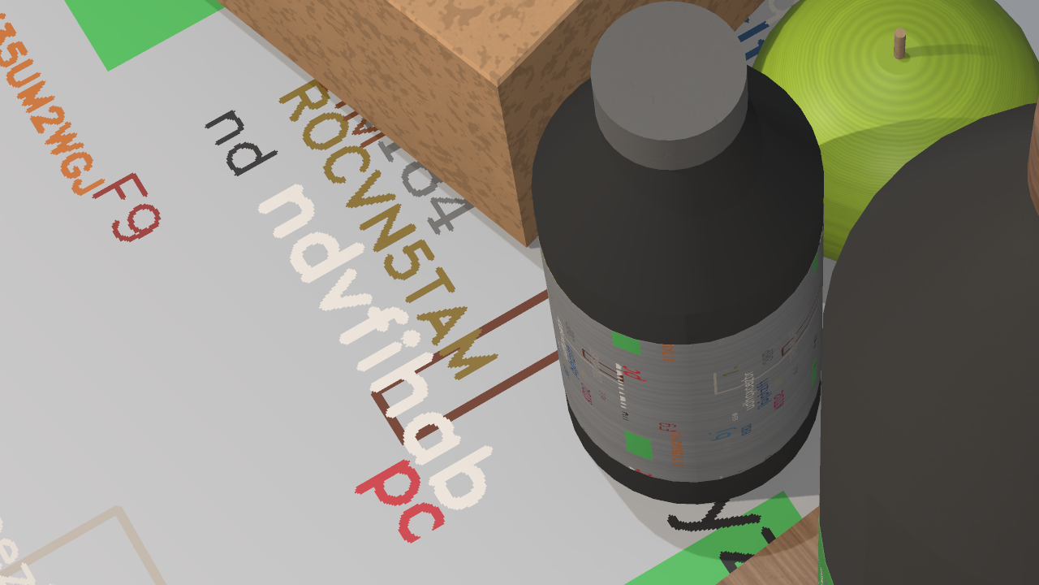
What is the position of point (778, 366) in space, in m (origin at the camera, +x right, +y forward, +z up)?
(0.055, 0.721, -0.016)

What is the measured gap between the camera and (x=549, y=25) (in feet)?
2.409

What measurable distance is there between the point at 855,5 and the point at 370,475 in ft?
0.516

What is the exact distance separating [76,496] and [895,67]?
216mm

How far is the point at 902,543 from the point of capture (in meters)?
0.534

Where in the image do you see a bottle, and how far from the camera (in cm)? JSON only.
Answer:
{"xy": [683, 258], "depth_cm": 66.8}

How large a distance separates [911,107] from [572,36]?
0.251 feet

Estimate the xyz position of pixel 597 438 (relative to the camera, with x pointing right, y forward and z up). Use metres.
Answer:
(0.018, 0.765, -0.033)

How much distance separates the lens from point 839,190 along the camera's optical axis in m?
0.752

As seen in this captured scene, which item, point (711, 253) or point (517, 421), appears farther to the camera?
point (517, 421)

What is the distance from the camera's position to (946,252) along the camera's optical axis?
1.662ft

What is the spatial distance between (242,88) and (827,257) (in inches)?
6.13

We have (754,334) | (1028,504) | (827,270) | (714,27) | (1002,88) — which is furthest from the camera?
(827,270)

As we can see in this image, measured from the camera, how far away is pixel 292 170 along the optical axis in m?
0.821

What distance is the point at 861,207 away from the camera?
2.466ft

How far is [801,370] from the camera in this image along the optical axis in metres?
0.738

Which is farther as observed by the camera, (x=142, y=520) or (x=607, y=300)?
(x=142, y=520)

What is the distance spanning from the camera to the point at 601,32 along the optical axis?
757mm
